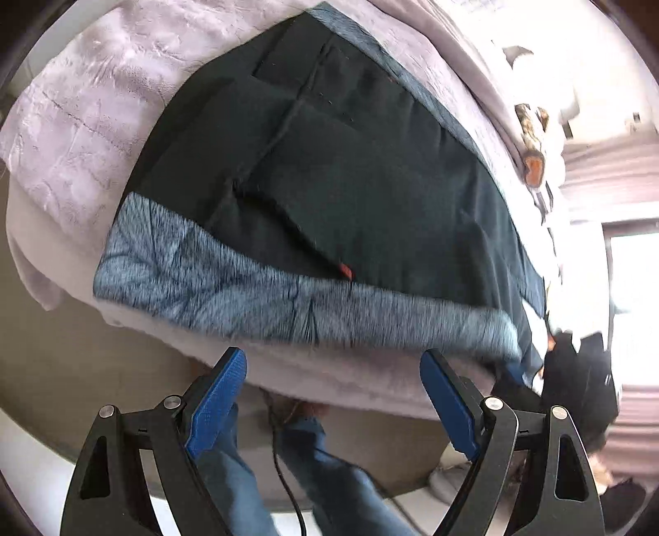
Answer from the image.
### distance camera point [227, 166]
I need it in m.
Around 0.122 meters.

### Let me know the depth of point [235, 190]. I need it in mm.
124 millimeters.

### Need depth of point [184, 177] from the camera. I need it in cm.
It's about 11.1 centimeters away.

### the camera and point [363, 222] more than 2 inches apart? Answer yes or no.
yes

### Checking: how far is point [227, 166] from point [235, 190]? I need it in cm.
Roughly 1.5 centimeters in a straight line.

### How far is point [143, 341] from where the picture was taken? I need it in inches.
21.7 inches or so.

